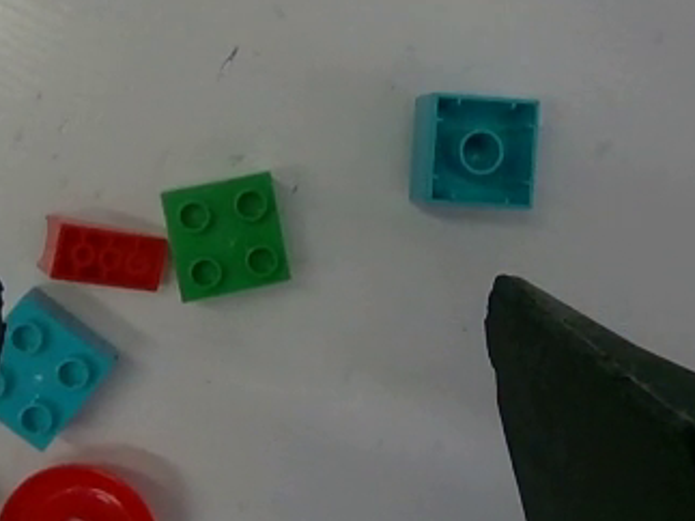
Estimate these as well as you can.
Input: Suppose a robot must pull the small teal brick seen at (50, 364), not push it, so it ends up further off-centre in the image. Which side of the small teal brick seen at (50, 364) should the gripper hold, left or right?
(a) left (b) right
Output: (a) left
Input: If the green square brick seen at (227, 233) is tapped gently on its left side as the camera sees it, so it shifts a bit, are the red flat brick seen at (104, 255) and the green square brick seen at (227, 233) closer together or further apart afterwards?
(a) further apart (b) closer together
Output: (a) further apart
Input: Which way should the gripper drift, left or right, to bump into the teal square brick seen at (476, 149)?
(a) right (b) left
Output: (a) right
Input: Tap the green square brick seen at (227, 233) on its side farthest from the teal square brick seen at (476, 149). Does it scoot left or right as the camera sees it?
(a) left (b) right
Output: (b) right
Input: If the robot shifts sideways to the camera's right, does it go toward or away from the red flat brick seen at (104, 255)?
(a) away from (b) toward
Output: (a) away from
